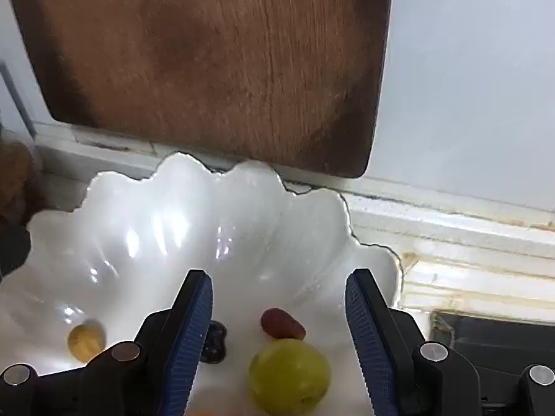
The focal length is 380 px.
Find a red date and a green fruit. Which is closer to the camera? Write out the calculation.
Red date: pixel (283, 323), depth ~ 23.9 cm
Green fruit: pixel (289, 376), depth ~ 18.7 cm
Depths: 18.7 < 23.9
Closer to the camera: green fruit
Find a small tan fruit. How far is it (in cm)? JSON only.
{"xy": [85, 340], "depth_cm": 22.3}
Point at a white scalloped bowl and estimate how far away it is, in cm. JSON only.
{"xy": [180, 234], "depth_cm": 29.2}
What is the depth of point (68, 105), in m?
0.274
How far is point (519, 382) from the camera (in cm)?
6.5
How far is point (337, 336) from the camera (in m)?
0.232
